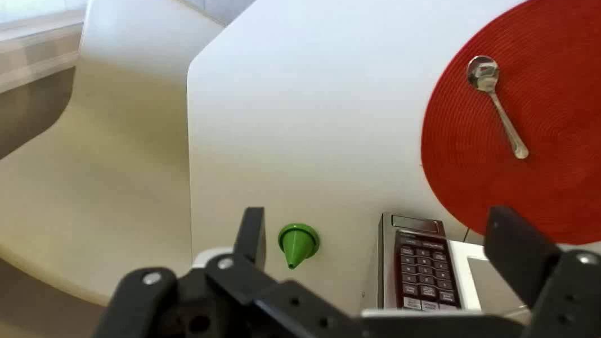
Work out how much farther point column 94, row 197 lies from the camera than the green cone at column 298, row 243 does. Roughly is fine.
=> 190 mm
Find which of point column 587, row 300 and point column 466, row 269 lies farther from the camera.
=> point column 466, row 269
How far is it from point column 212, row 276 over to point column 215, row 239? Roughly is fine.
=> 644 mm
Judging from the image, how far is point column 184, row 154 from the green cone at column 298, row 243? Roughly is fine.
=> 418 mm
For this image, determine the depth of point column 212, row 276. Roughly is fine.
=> 109 mm
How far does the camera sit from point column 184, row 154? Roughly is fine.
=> 954 mm
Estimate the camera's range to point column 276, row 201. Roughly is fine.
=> 672 mm
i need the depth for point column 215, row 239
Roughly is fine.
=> 733 mm
